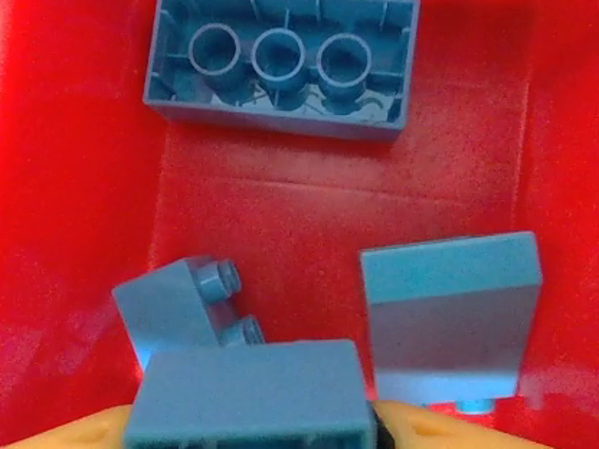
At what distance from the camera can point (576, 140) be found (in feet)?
0.378

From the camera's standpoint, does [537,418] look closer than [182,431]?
No

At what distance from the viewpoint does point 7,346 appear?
0.311 feet

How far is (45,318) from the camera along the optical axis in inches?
4.17

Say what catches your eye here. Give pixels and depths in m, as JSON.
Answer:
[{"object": "red bin", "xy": [39, 159], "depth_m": 0.098}, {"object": "square blue brick", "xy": [251, 446], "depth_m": 0.076}]

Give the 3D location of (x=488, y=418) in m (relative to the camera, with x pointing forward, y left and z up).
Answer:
(0.144, -0.047, -0.048)

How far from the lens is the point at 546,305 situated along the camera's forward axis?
4.76 inches

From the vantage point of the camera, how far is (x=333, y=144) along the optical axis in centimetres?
15.4

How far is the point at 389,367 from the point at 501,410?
37 millimetres

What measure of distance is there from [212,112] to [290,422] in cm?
8.6

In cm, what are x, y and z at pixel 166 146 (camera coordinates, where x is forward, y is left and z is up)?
(15.7, 3.8, 2.2)

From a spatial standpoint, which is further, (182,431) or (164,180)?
(164,180)

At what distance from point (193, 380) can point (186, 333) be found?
43 mm

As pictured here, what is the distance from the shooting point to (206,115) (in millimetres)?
140

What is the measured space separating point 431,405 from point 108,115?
0.103 m

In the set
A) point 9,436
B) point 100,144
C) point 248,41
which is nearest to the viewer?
point 9,436

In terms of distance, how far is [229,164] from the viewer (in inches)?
6.16

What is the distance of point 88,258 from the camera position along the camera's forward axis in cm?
12.1
